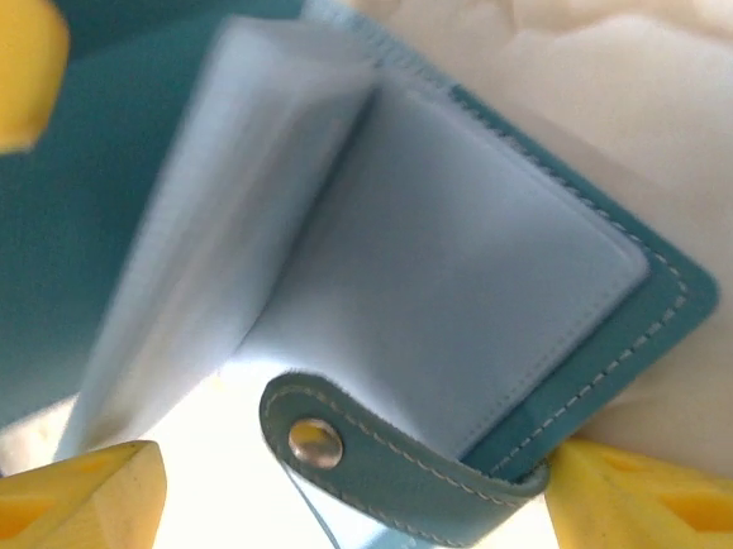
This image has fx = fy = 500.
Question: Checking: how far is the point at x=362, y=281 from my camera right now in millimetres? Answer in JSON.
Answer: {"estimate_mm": 109}

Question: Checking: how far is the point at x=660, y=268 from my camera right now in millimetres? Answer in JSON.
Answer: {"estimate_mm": 78}

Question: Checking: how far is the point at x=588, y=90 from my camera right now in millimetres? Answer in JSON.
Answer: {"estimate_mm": 86}

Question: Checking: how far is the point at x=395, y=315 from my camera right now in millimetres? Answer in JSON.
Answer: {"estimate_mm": 105}

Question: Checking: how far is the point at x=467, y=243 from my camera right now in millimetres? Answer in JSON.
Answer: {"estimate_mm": 95}

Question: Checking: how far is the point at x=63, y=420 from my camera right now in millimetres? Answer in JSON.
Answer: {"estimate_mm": 223}

